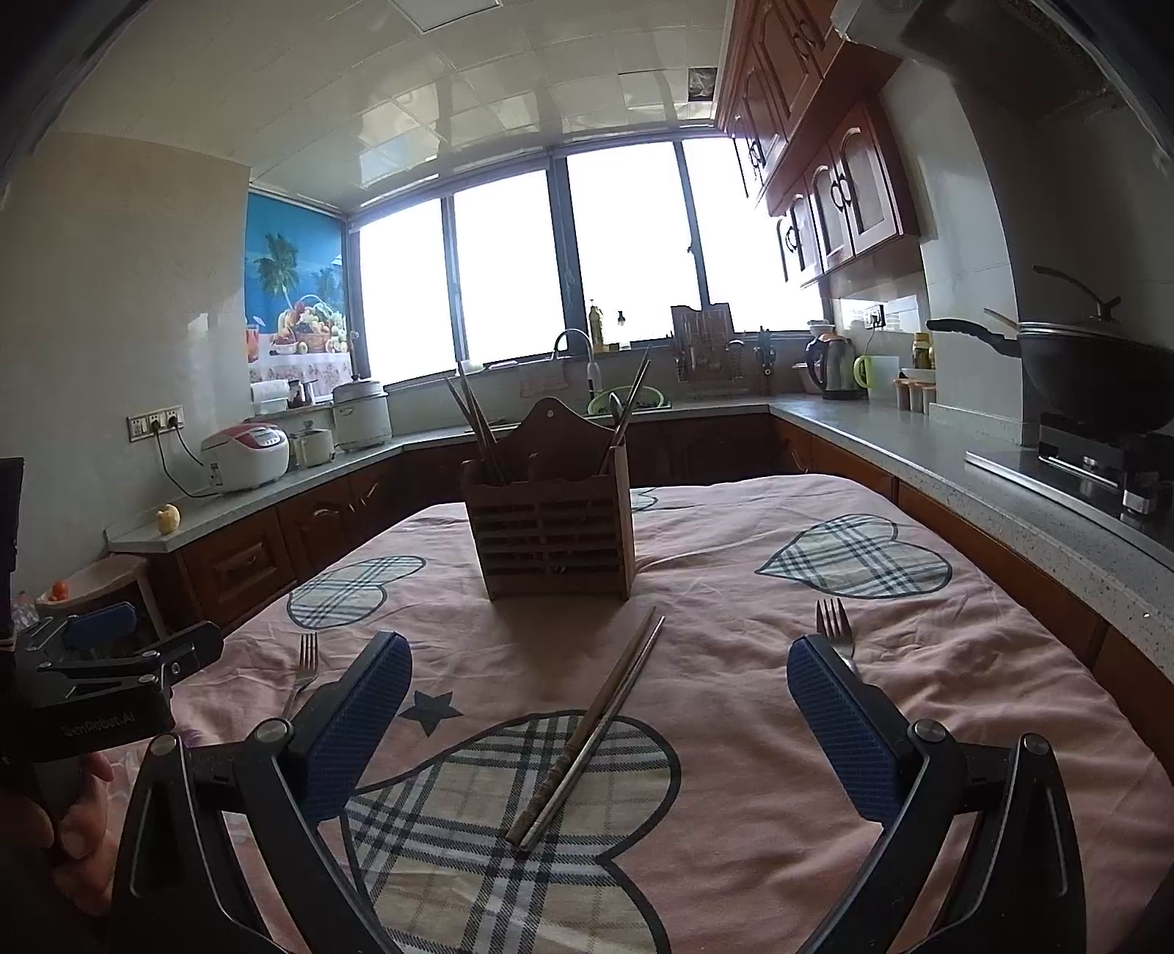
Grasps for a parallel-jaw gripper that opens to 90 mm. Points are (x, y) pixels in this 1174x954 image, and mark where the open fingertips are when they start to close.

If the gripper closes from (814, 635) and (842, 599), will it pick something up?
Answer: No

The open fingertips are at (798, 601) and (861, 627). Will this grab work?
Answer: No

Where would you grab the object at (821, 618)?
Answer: [[794, 620], [862, 611]]

